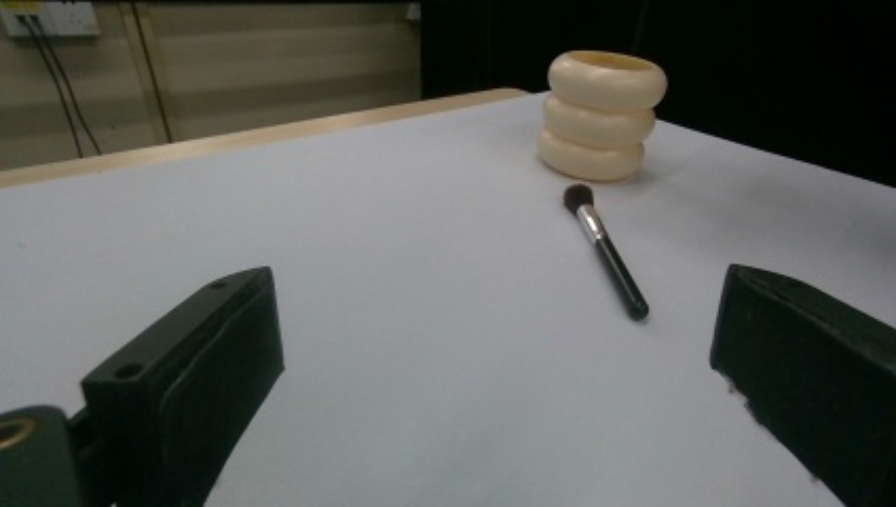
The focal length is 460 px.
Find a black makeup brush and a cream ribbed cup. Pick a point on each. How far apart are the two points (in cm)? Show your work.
Black makeup brush: at (577, 195), depth ~ 36.6 cm
Cream ribbed cup: at (607, 85), depth ~ 37.4 cm
Difference across the image ~ 9.5 cm
Depth difference = 37.4 - 36.6 = 0.8 cm
Straight-line distance = sqrt(difference across the image**2 + depth difference**2) = sqrt(9.5**2 + 0.8**2) = 9.5 cm
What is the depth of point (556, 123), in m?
0.413
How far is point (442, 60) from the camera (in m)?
1.471
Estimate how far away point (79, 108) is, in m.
1.174
